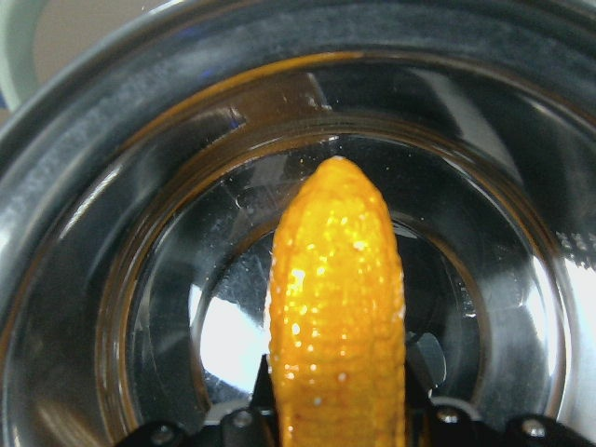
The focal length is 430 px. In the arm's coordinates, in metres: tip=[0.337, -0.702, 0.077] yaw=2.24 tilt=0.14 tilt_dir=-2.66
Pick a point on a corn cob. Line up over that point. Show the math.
Corn cob: at (336, 306)
Where the gripper would land: (332, 382)
Gap right in the image ≈ -0.001 m
Gap up in the image ≈ 0.033 m
Image right, in the arm's axes = (cos(yaw), sin(yaw)) = (cos(2.24), sin(2.24)) = (-0.620, 0.784)
Image up, in the arm's axes = (-sin(yaw), cos(yaw)) = (-0.784, -0.620)
Move = gap right × image right + gap up × image up = -0.001 × (-0.620, 0.784) + 0.033 × (-0.784, -0.620) = (-0.025, -0.021) m
Goal = tip + move = (0.337, -0.702) + (-0.025, -0.021) = (0.312, -0.723) m
Length of the move = √((-0.025)² + (-0.021)²) = 0.033 m
Lined up to begin with (within 0.02 m)? 0.033 ≥ 0.02, so no
